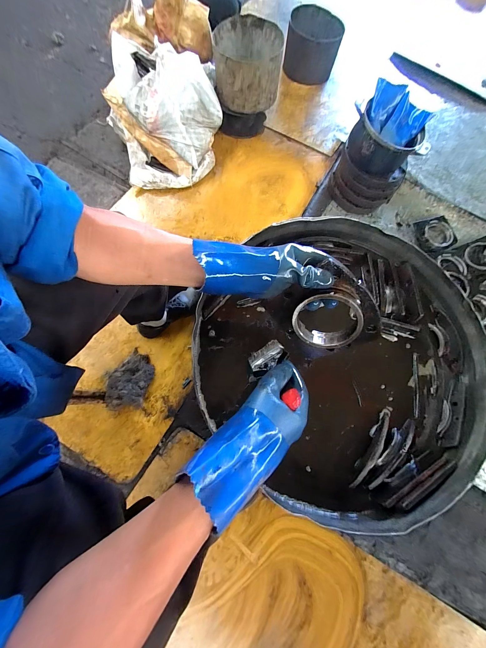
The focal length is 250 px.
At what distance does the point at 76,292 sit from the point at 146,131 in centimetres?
92.2

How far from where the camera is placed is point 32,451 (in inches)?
14.38

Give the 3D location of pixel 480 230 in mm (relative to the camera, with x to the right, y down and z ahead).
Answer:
(983, -389, 1028)

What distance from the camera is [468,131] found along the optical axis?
132.1cm

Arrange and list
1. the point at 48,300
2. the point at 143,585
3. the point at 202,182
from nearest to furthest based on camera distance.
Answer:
the point at 143,585 < the point at 48,300 < the point at 202,182

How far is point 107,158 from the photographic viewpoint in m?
1.084

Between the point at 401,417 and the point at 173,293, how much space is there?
65.6 cm

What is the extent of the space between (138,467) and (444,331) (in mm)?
882

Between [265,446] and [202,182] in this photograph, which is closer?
[265,446]

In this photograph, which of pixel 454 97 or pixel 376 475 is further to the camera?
pixel 454 97

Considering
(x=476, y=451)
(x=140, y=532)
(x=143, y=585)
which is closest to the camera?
(x=143, y=585)

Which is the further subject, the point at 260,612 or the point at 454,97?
the point at 454,97

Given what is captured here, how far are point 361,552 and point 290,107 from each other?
1883mm

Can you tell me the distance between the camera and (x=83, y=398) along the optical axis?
661 mm

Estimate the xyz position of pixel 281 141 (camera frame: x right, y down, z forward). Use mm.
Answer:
(188, -887, 1207)

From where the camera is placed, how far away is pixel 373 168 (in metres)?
0.904

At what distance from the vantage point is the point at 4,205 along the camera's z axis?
0.766ft

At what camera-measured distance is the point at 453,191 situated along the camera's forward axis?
115.9cm

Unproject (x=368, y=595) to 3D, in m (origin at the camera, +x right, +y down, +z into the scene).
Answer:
(0.356, 0.770, 0.703)

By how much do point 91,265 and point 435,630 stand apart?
3.999 feet

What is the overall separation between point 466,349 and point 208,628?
972 mm

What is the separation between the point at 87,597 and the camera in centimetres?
20.7

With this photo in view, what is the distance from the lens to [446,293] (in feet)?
1.785
